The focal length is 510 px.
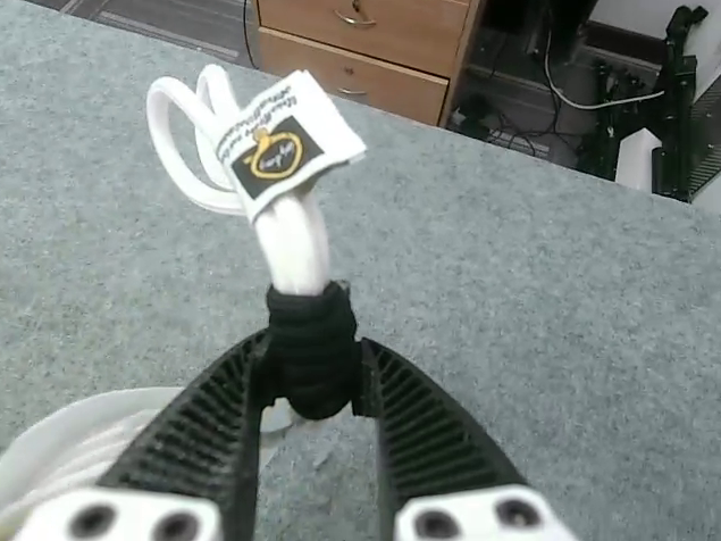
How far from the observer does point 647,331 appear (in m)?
0.39

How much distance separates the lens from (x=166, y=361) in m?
0.36

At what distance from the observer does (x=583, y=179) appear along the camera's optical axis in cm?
44.4

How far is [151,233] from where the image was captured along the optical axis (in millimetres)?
406

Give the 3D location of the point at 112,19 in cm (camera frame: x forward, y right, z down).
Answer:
(149.9, -72.4, -73.3)

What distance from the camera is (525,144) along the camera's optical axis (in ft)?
4.24

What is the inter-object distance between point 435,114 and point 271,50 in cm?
41.3

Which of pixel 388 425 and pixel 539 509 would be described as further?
pixel 388 425

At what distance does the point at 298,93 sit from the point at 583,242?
0.36 m

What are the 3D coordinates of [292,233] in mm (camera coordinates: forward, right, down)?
(116, -15, -8)

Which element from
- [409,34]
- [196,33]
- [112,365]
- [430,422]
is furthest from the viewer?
[196,33]

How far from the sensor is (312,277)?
117 mm

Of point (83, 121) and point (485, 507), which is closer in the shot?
point (485, 507)

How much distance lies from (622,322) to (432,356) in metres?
0.15

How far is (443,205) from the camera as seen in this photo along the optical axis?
42.9 centimetres

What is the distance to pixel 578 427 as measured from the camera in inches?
14.01

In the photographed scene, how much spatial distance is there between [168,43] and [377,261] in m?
0.31

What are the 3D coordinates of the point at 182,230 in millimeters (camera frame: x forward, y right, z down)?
(408, -142, -32)

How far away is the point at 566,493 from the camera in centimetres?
33.8

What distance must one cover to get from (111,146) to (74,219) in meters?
0.08

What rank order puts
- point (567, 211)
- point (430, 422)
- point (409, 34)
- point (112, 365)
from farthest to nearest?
point (409, 34) → point (567, 211) → point (112, 365) → point (430, 422)

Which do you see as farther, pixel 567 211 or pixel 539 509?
pixel 567 211

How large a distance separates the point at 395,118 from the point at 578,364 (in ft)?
0.84
